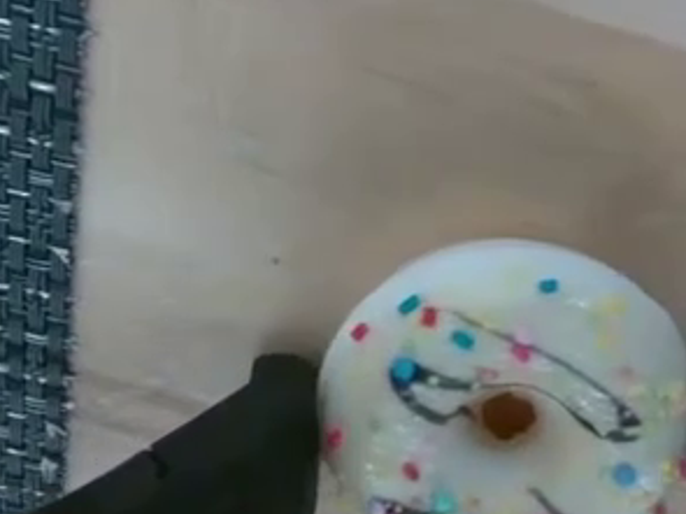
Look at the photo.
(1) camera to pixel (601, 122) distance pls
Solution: 88 mm
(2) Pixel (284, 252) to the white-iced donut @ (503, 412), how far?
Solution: 34 mm
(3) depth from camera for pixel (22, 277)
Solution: 106 mm
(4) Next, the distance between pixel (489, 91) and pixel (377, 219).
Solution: 21 mm
